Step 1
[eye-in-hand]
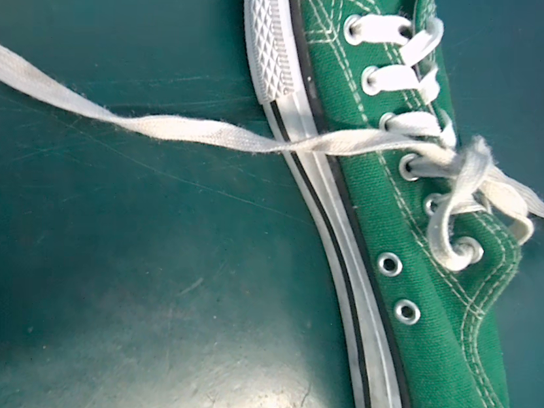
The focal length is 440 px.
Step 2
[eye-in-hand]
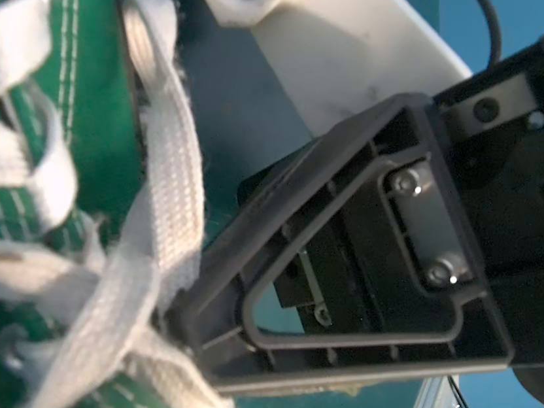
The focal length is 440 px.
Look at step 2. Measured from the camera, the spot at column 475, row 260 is 11 cm away.
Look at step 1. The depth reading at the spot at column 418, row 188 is 18 cm.
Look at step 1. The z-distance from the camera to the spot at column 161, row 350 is 16 cm.
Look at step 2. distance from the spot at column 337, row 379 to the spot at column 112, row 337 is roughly 5 cm
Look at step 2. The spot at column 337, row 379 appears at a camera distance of 10 cm.
